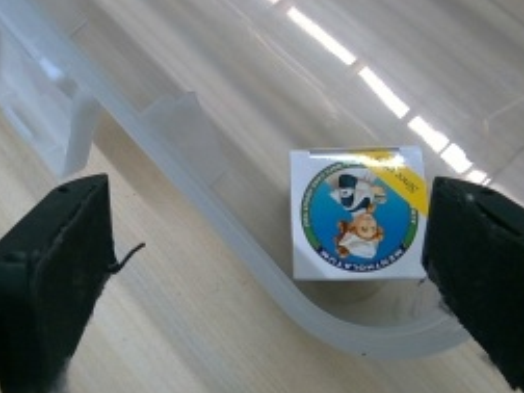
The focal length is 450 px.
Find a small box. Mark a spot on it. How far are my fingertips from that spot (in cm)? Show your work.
Where the fingertips would meet: pixel (265, 202), depth ≈ 11.2 cm
Small box: pixel (358, 186), depth ≈ 15.2 cm
Forward = object depth - fingertip depth = 15.2 - 11.2 = 4.0 cm
Right of the fingertips ≈ 3.4 cm
Down from the fingertips ≈ -0.3 cm
Distance = √(forward² + right² + down²) = √(4.0² + 3.4² + (-0.3)²) = 5.3 cm
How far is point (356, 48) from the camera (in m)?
0.236
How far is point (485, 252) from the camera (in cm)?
7.8
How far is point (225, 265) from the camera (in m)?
0.218
